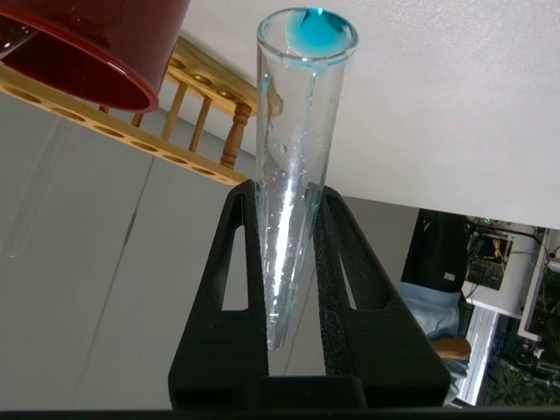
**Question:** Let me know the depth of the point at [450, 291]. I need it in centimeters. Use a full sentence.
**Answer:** From where the picture was taken, the point at [450, 291] is about 183 centimetres away.

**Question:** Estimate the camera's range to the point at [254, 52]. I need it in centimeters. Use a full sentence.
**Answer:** The point at [254, 52] has a depth from the camera of 28 centimetres.

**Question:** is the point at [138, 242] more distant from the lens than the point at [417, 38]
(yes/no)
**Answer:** Yes.

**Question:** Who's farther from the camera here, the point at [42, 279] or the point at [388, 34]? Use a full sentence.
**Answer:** As for the point at [42, 279] and the point at [388, 34], the farther away is the point at [42, 279].

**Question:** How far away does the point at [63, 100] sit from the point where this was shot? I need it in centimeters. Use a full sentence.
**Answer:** The distance from the camera to the point at [63, 100] is 23 centimetres.

